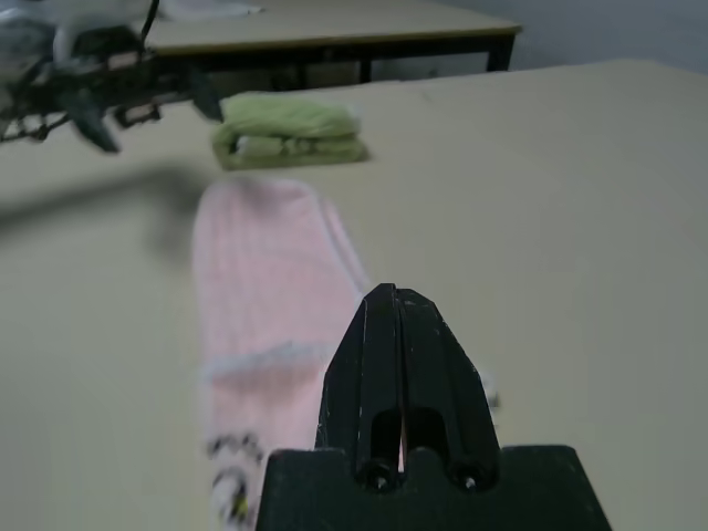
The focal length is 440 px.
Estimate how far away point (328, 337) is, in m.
0.27
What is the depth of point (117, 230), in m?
0.38
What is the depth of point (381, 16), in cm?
136.2
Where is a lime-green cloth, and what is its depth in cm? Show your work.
Location: (269, 129)
Edge pixels: (213, 133), (358, 125)
Size in the image = sqrt((358 - 213)**2 + (133 - 125)**2) = 145 px
Actual size ~ 16.0 cm
Depth = focal length * actual size / size in the image = 440 * 16.0 / 145 = 48.6 cm
